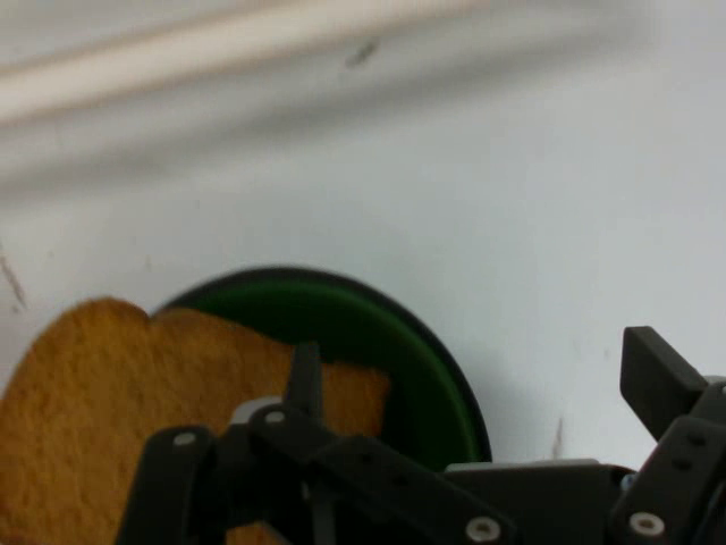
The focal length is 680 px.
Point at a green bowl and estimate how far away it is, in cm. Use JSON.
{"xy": [386, 341], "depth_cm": 26.9}
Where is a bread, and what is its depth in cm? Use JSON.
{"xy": [92, 397], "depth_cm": 23.2}
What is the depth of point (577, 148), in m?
0.307
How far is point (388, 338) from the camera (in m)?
0.269
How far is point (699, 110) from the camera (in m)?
0.304
